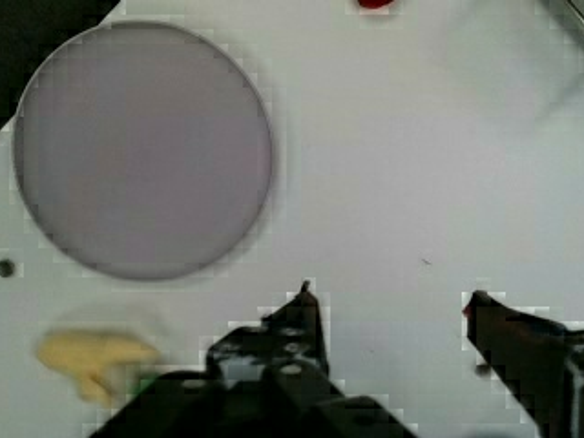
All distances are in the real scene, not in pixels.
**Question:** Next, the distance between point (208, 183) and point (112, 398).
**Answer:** Best guess: 21.9 cm.

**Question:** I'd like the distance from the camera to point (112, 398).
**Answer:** 52.3 cm.

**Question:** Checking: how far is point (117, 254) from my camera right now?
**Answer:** Estimated at 51.0 cm.

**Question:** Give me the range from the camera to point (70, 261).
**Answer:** Roughly 52.8 cm from the viewpoint.

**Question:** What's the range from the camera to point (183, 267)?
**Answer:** Depth: 51.4 cm.

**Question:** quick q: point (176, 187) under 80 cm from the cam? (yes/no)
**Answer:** yes

